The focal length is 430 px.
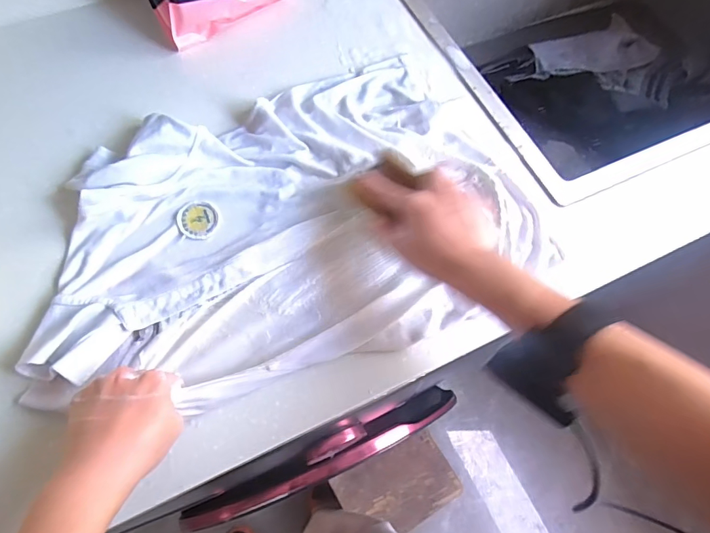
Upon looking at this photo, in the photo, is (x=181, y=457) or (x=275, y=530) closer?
(x=181, y=457)

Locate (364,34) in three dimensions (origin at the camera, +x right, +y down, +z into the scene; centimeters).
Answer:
(1.0, -29.7, 55.2)

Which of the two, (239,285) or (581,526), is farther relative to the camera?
(581,526)

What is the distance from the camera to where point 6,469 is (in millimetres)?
326

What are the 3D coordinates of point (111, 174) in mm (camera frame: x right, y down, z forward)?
(-241, -91, 400)

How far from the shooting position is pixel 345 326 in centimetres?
39.4

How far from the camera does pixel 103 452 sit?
272mm

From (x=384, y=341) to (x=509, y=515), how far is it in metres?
1.064

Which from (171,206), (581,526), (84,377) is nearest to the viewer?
(84,377)

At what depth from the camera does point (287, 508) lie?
108.0cm

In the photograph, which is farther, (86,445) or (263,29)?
(263,29)

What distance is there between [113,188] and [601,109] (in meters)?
0.716

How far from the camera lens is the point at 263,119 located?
0.460 meters

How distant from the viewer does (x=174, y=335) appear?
0.369 metres

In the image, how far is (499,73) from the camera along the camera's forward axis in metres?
0.736

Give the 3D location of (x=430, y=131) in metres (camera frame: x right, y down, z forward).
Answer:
(0.083, -0.151, 0.491)

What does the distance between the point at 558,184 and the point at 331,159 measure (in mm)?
254

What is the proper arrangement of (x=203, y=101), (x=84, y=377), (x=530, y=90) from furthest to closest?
(x=530, y=90), (x=203, y=101), (x=84, y=377)

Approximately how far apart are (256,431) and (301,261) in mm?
160

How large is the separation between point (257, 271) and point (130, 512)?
22.5cm

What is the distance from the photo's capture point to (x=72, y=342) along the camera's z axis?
1.125 ft

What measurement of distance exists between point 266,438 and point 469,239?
0.775 feet

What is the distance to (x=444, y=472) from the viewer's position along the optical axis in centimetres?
100.8
